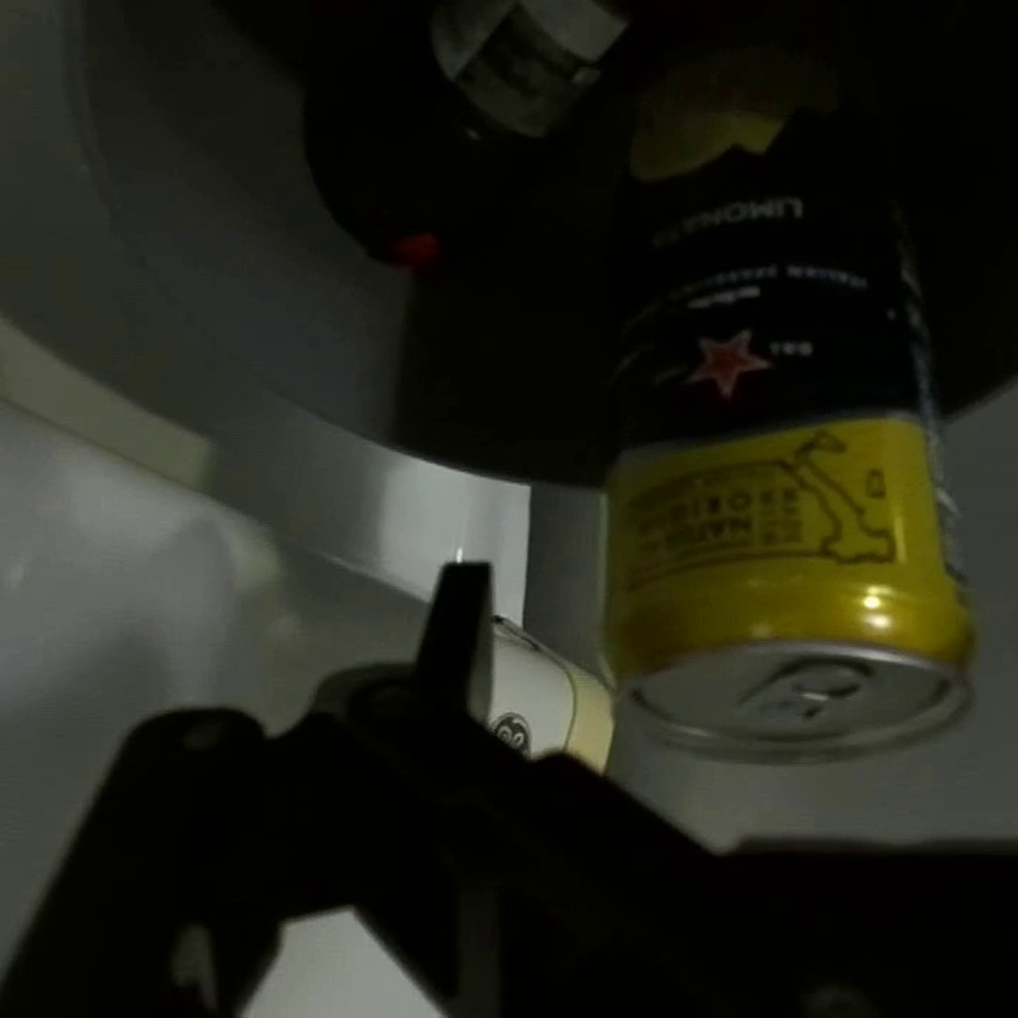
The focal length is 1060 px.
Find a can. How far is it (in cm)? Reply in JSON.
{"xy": [790, 623], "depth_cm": 14.3}
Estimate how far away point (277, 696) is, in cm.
23.8
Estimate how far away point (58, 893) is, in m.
0.09
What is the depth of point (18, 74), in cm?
26.0
